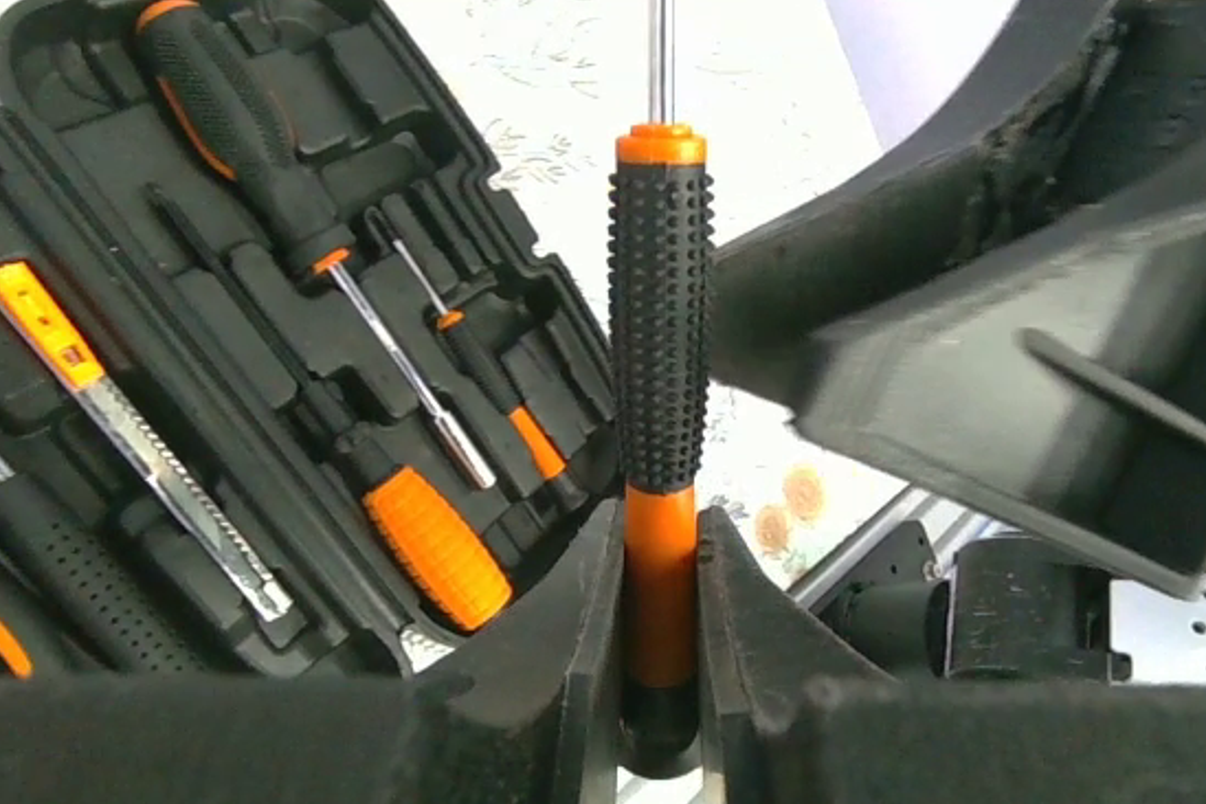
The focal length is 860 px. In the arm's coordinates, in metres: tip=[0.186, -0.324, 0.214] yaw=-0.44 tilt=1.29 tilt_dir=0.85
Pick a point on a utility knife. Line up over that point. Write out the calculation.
Utility knife: at (108, 407)
Spot straight below the gripper: (659, 524)
Offset right in the image ≈ -0.057 m
Offset up in the image ≈ 0.048 m
Image right, in the arm's axes = (cos(yaw), sin(yaw)) = (cos(-0.44), sin(-0.44)) = (0.905, -0.426)
Image up, in the arm's axes = (-sin(yaw), cos(yaw)) = (0.426, 0.905)
Move = offset right × image right + offset up × image up = -0.057 × (0.905, -0.426) + 0.048 × (0.426, 0.905) = (-0.031, 0.068) m
Target = tip + move = (0.186, -0.324) + (-0.031, 0.068) = (0.155, -0.256) m
Distance to move = √((-0.031)² + 0.068²) = 0.075 m
Already lined up (within 0.02 m)? 0.075 ≥ 0.02, so no
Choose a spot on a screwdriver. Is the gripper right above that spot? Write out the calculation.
Screwdriver: at (662, 317)
Spot straight below the gripper: (659, 524)
Offset right in the image ≈ -0.036 m
Offset up in the image ≈ 0.015 m
Image right, in the arm's axes = (cos(yaw), sin(yaw)) = (cos(-0.44), sin(-0.44)) = (0.905, -0.426)
Image up, in the arm's axes = (-sin(yaw), cos(yaw)) = (0.426, 0.905)
Move = offset right × image right + offset up × image up = -0.036 × (0.905, -0.426) + 0.015 × (0.426, 0.905) = (-0.026, 0.029) m
Target = tip + move = (0.186, -0.324) + (-0.026, 0.029) = (0.160, -0.295) m
Distance to move = √((-0.026)² + 0.029²) = 0.039 m
Lined up (within 0.02 m)? 0.039 ≥ 0.02, so no
